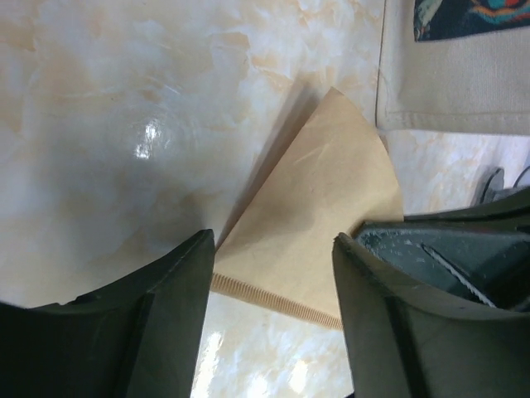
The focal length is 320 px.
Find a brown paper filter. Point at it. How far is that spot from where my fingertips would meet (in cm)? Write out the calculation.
Where the fingertips would meet: at (271, 241), depth ≈ 14.9 cm
Brown paper filter: at (334, 182), depth ≈ 16.9 cm
Ahead = object depth - fingertip depth = 16.9 - 14.9 = 2.0 cm
Right of the fingertips ≈ 3.3 cm
Down from the fingertips ≈ -2.8 cm
Total distance = √(ahead² + right² + down²) = √(2.0² + 3.3² + (-2.8)²) = 4.8 cm
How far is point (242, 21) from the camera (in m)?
0.136
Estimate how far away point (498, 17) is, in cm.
15.5
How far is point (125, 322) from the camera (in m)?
0.063
